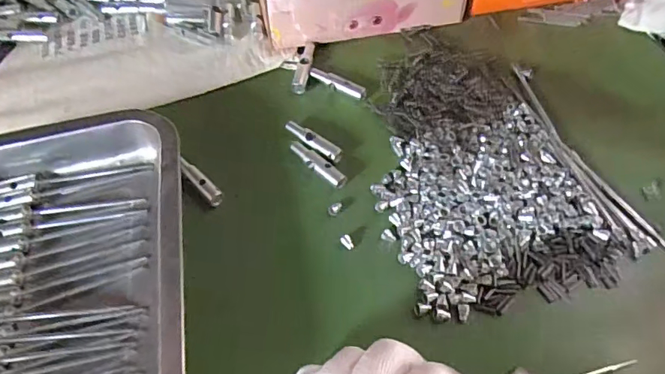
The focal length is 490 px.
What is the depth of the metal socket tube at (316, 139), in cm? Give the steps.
Edge pixels: (286, 122), (340, 157)
Actual span: about 4.9 cm
Apparent span = sqrt((340 - 286)^2 + (157 - 122)^2) = 64 px
Depth = focal length * actual span / apparent span = 490 * 4.9 / 64 = 37.5 cm
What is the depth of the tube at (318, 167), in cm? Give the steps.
Edge pixels: (290, 143), (344, 184)
Actual span: about 4.9 cm
Apparent span = sqrt((344 - 290)^2 + (184 - 143)^2) = 68 px
Depth = focal length * actual span / apparent span = 490 * 4.9 / 68 = 35.3 cm
